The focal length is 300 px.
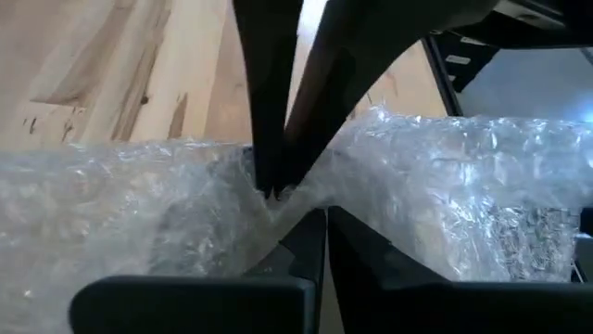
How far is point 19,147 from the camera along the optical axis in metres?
0.201

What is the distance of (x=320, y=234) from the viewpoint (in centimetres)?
8.2

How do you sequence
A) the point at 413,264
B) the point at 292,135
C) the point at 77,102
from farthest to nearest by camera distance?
1. the point at 77,102
2. the point at 292,135
3. the point at 413,264

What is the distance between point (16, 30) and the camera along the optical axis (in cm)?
25.5

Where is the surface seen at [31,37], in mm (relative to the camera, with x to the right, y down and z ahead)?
(-229, -113, 254)

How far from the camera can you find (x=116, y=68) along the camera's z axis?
25.4 cm

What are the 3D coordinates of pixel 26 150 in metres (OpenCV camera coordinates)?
(-0.184, -0.012, 0.200)

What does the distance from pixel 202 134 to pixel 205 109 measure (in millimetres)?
27

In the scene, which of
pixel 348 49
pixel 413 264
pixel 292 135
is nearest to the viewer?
pixel 413 264

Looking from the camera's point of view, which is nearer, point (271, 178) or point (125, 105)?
point (271, 178)

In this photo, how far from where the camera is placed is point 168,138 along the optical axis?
227 millimetres

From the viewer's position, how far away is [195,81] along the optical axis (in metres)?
0.263

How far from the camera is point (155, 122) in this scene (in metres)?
0.233

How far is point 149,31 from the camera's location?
0.286 meters

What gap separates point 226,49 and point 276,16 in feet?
0.730

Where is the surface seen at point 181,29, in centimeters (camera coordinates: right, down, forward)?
(-11.7, -13.9, 29.5)

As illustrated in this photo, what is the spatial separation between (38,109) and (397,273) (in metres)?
0.273

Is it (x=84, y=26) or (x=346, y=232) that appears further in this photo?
(x=84, y=26)

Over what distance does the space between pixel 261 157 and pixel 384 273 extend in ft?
0.254

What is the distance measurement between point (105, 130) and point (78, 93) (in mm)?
45

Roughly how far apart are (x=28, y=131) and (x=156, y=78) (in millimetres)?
97

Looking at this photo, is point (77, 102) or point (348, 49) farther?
point (77, 102)

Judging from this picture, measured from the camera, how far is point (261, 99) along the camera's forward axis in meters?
0.108
